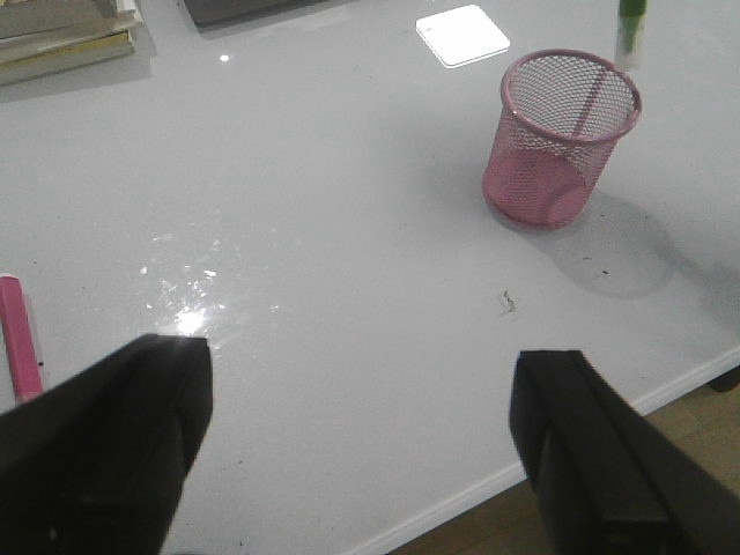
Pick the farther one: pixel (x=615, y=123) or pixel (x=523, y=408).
pixel (x=615, y=123)
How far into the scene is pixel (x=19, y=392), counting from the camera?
approximately 352 mm
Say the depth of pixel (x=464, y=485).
approximately 331 mm
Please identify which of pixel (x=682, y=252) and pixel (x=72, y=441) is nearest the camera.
pixel (x=72, y=441)
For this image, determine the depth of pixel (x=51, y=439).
approximately 74 mm
